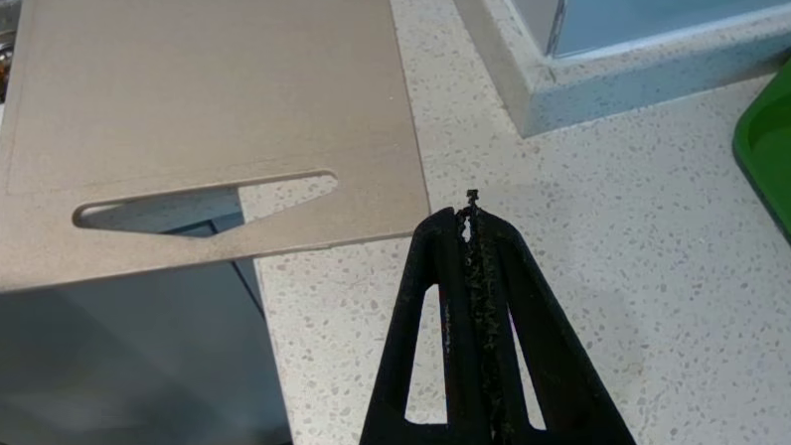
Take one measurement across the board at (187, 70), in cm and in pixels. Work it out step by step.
Actual size ≈ 26.0 cm
Edge pixels: (8, 95), (398, 41)
Size in pixels = sqrt((398 - 8)^2 + (95 - 41)^2) = 394 px
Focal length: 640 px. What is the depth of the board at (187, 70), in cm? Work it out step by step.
Depth = focal length * actual size / size in pixels = 640 * 26.0 / 394 = 42.2 cm
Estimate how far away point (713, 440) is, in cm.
32.9
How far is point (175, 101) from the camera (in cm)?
41.5
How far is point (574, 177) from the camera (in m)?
0.393
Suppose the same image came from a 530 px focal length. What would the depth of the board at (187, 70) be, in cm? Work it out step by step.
Depth = focal length * actual size / size in pixels = 530 * 26.0 / 394 = 35.0 cm
